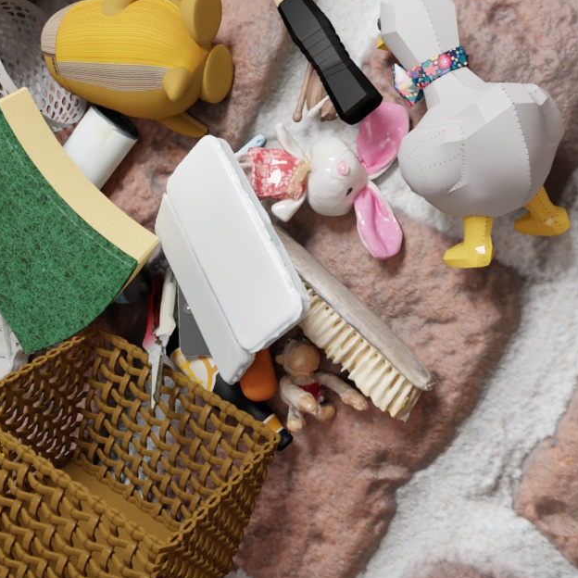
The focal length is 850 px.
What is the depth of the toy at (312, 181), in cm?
86.9
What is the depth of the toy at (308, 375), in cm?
90.1
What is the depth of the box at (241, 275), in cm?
85.0
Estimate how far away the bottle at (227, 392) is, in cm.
94.1
